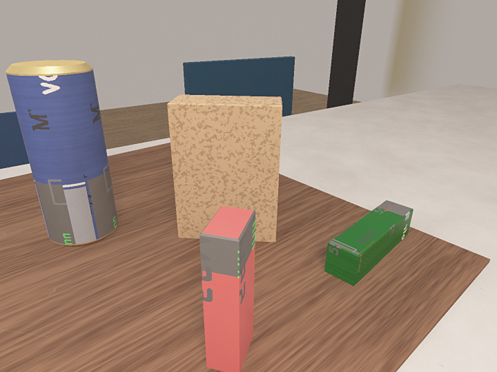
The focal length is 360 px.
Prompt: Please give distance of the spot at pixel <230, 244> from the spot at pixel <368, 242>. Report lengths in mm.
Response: 132

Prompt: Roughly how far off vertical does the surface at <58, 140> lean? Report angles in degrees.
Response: 0

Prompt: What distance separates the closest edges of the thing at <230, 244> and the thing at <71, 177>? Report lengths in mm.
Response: 134

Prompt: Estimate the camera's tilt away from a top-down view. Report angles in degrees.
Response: 66

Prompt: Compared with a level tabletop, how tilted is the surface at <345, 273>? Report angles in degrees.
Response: 90

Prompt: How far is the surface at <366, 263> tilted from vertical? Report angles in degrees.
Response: 0

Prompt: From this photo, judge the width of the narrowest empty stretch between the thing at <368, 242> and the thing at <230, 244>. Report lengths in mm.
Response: 77

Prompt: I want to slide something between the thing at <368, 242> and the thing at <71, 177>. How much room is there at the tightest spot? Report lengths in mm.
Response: 170

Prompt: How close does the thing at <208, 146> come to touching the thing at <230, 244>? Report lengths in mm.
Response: 91

